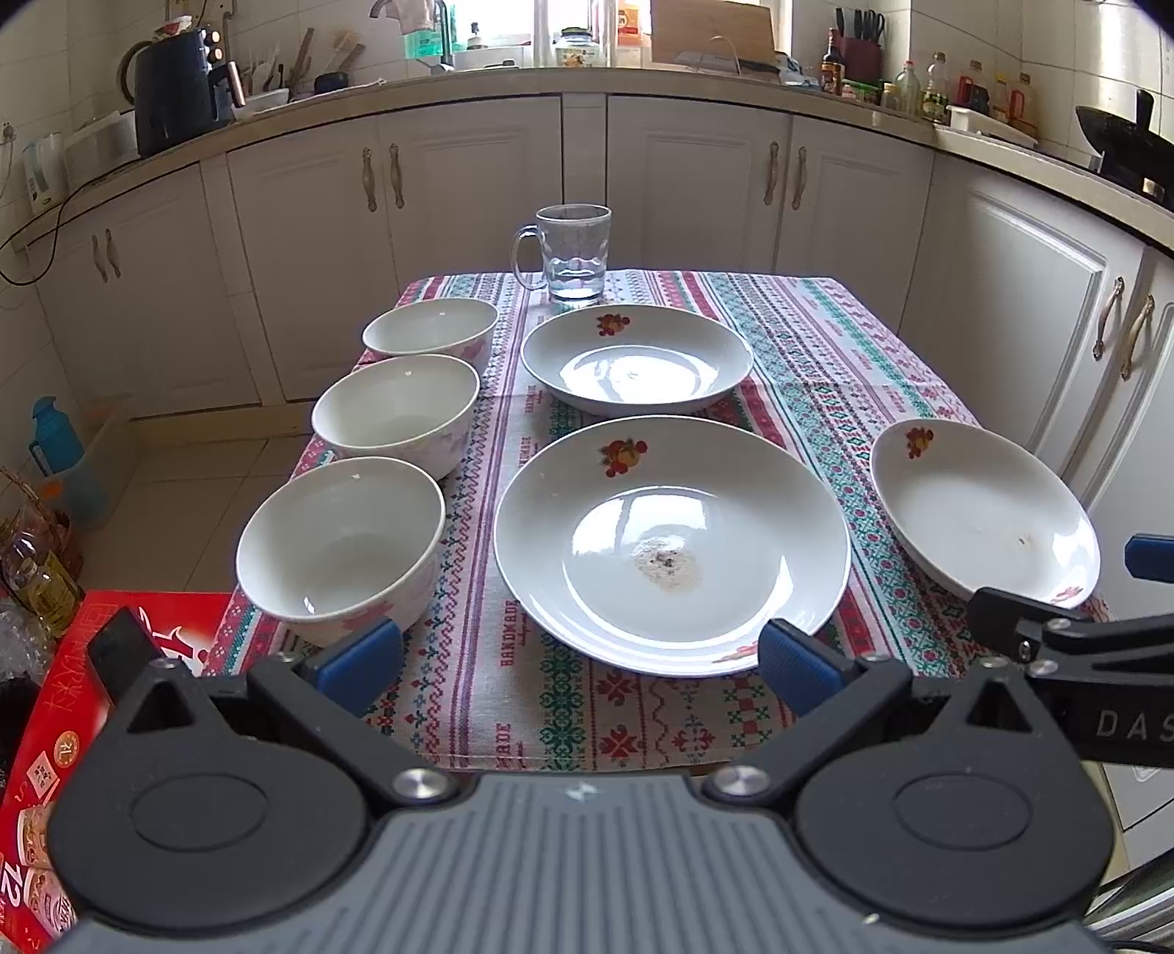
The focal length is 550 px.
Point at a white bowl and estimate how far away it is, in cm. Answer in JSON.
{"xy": [650, 541], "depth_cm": 29.7}
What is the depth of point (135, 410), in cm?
125.5
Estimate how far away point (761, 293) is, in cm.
59.7
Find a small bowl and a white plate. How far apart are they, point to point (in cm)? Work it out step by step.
Small bowl: pixel (442, 326), depth ≈ 45.5 cm
White plate: pixel (609, 359), depth ≈ 46.0 cm
Difference in the image plane ≈ 15.0 cm
Depth difference = 46.0 - 45.5 = 0.5 cm
Straight-line distance = sqrt(difference in the image plane^2 + depth difference^2) = sqrt(15.0^2 + 0.5^2) = 15.0 cm
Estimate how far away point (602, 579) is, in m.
0.277
